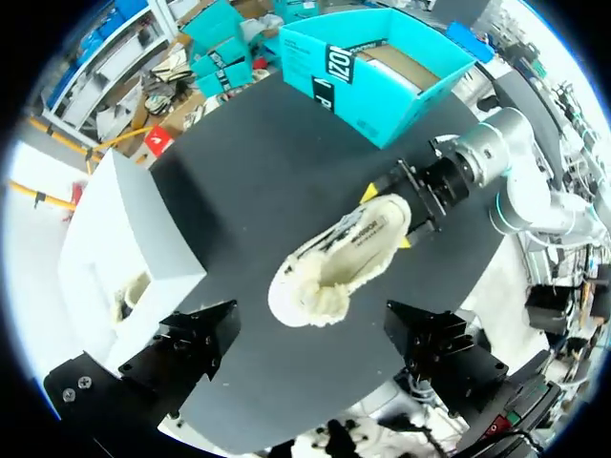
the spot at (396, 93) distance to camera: 20.7cm.
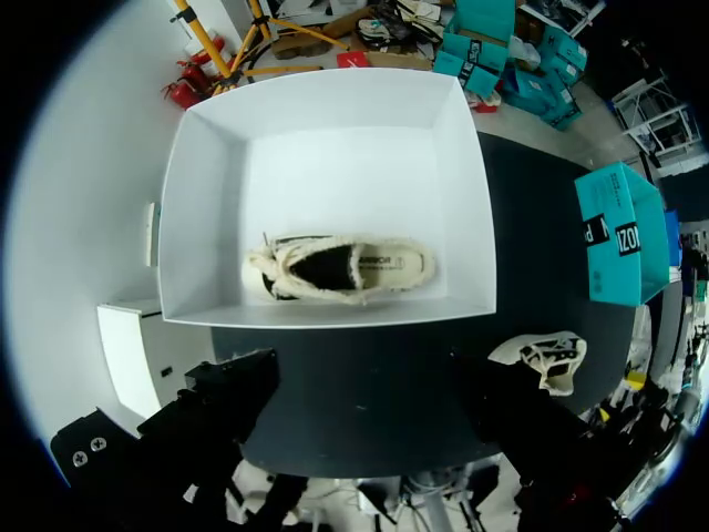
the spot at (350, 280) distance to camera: 28.8cm.
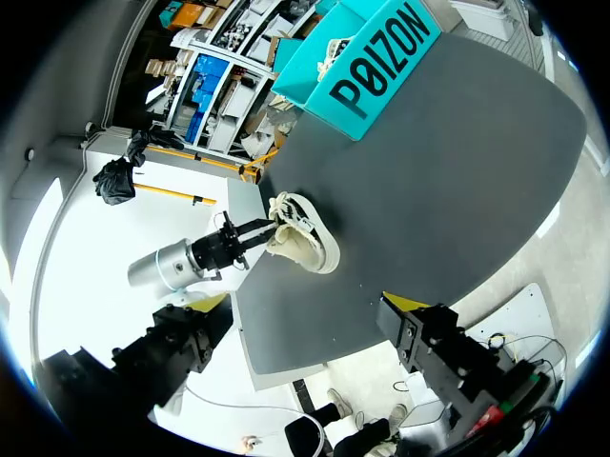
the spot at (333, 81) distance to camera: 28.4cm.
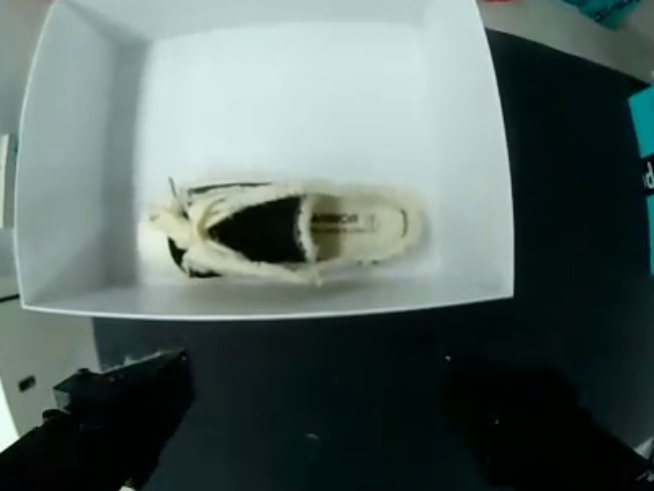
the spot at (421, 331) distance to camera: 35.1cm.
